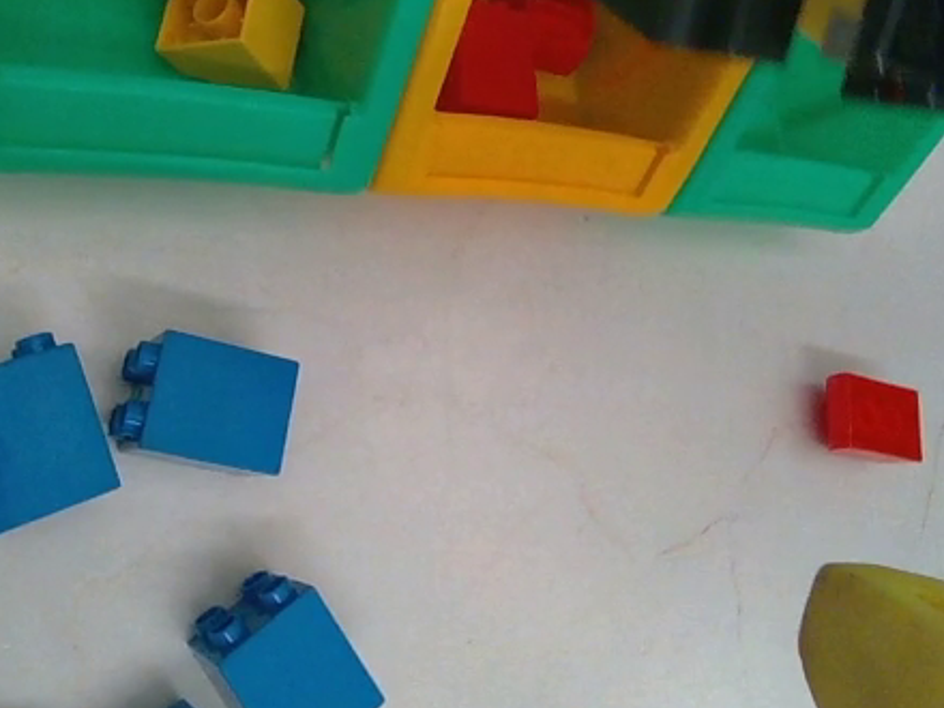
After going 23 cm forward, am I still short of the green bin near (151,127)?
No
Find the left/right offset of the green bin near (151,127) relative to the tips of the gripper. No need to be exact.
6 cm left
